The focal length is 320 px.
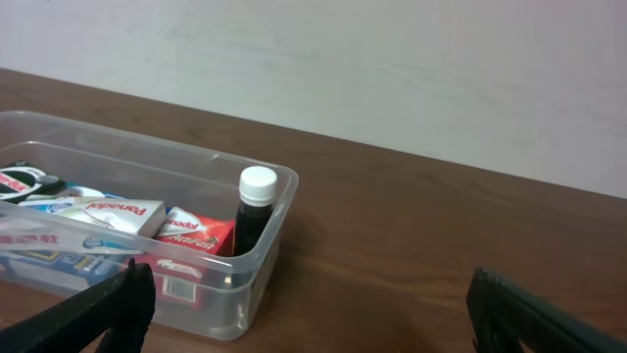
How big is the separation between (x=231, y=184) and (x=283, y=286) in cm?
11.4

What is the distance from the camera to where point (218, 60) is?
0.609 m

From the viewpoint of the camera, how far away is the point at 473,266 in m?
0.362

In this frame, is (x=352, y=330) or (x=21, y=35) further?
(x=21, y=35)

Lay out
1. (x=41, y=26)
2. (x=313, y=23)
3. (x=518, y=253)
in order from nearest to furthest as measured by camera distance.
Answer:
1. (x=518, y=253)
2. (x=313, y=23)
3. (x=41, y=26)

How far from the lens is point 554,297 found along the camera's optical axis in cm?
33.4

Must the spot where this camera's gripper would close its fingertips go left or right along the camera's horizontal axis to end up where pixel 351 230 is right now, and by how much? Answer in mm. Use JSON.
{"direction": "right", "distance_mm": 50}

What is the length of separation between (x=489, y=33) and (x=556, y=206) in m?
0.296

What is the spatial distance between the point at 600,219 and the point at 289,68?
1.843 ft

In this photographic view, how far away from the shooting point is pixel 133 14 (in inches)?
23.78

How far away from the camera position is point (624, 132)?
1.698 feet

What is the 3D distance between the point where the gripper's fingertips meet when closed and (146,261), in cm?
17.1

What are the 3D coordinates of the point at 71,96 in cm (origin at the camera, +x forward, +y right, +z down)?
(66.1, -50.3, -16.5)

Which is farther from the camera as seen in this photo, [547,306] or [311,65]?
[311,65]

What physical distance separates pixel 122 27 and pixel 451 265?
71.0 cm

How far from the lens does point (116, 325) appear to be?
0.267 feet

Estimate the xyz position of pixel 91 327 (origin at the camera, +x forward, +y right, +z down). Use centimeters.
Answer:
(6.9, -4.8, 3.3)

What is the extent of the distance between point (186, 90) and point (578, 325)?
0.699 m

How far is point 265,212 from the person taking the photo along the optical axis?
25.6cm

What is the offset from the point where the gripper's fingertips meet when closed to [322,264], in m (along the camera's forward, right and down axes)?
(0.243, 0.013, 0.060)

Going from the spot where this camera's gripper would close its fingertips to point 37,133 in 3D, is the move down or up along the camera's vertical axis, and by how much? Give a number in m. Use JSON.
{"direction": "up", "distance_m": 0.079}

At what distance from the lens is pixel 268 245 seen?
22.9 centimetres

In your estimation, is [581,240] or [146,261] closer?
[146,261]

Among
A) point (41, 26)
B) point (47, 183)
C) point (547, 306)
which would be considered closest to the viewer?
point (547, 306)

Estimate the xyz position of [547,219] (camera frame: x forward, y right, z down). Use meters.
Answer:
(0.467, 0.350, 0.065)

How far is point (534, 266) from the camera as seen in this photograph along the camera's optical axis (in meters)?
0.374

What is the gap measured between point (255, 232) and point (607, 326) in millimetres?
355
